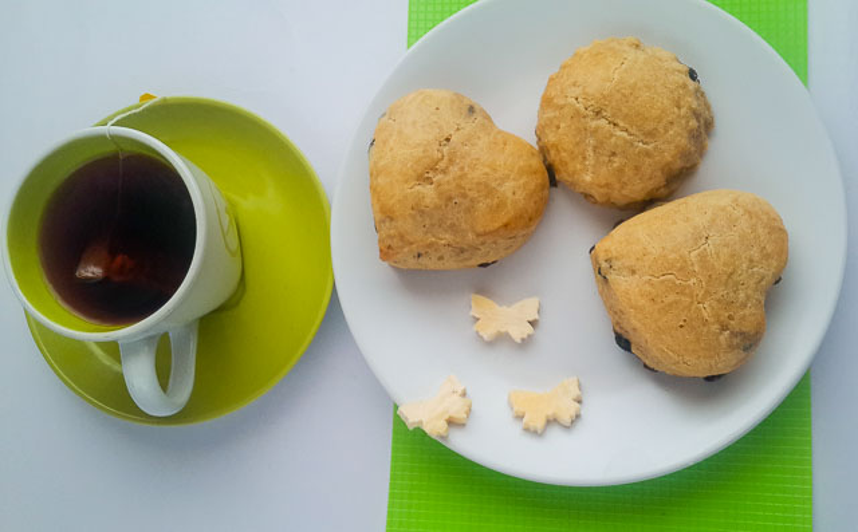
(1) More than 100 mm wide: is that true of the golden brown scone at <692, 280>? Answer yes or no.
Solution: No.
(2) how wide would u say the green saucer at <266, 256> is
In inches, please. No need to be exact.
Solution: 6 in.
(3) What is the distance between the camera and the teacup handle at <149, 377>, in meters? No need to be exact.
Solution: 0.39 m.
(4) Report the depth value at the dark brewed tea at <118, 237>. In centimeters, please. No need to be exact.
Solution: 41 cm.
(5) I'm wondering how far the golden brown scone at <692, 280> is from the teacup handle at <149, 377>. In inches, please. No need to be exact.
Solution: 9 in.
